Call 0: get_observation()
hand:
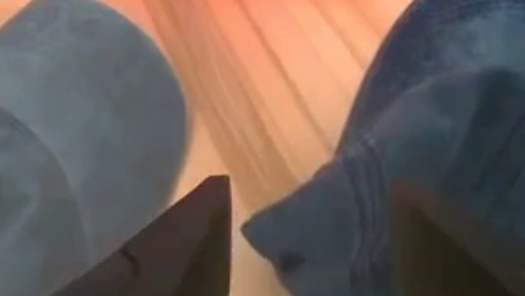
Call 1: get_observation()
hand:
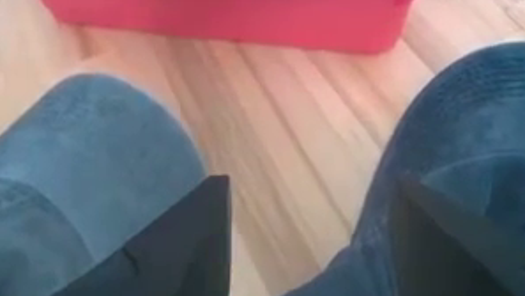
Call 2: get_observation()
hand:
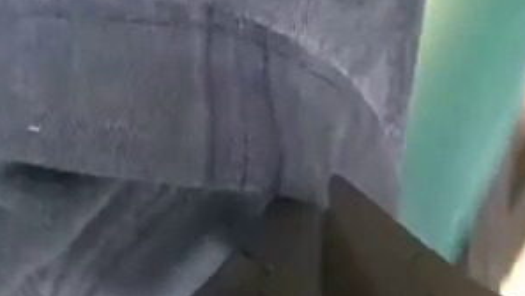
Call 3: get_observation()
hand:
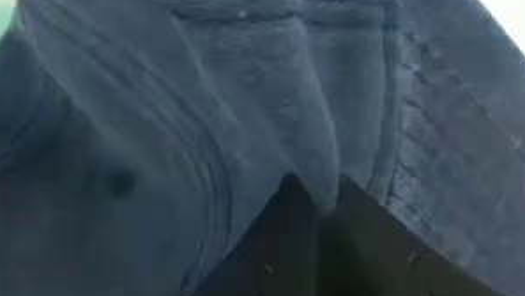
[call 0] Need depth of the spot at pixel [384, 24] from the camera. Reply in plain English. About 0.314m.
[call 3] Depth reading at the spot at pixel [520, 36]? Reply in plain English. Maybe 0.302m.
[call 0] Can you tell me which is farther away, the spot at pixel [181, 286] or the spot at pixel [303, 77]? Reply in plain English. The spot at pixel [303, 77] is more distant.
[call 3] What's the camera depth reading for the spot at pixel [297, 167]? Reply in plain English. The camera is 0.102m from the spot at pixel [297, 167].
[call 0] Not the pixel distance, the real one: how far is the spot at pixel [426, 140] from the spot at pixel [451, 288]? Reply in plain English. Around 0.138m, point to point.
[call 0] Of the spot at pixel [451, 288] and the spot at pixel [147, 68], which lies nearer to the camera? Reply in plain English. It's the spot at pixel [451, 288].
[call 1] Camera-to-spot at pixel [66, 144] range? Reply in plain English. 0.279m from the camera.
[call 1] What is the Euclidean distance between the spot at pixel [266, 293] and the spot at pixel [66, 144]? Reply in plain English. 0.120m
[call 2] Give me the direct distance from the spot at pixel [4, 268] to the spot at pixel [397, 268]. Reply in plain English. roughly 0.070m
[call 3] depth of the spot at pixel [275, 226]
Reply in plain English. Around 0.082m.
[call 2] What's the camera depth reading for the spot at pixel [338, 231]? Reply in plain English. Roughly 0.084m from the viewpoint.
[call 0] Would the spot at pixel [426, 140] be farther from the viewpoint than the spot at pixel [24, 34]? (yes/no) No
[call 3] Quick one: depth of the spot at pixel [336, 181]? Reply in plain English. Looks like 0.100m.
